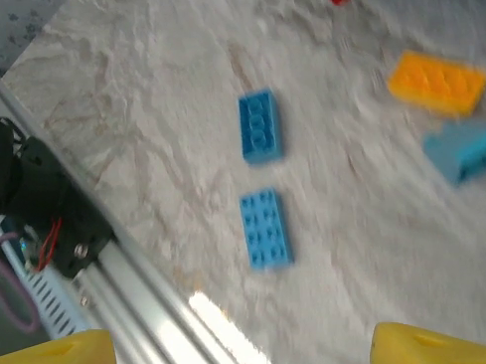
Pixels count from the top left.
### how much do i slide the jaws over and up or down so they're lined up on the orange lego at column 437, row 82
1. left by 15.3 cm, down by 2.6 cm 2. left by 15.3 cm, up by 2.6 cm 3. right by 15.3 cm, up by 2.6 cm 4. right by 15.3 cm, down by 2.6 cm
3

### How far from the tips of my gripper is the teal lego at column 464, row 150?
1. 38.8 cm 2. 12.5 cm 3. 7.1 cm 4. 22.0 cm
4

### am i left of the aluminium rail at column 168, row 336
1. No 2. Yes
1

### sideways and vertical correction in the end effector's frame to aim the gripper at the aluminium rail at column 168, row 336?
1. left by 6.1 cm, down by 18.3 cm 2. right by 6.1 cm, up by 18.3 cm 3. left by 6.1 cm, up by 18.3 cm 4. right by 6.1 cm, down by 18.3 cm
1

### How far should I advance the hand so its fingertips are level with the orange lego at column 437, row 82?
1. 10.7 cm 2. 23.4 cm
2

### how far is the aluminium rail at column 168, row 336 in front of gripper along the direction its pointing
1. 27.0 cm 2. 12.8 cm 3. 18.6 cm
3

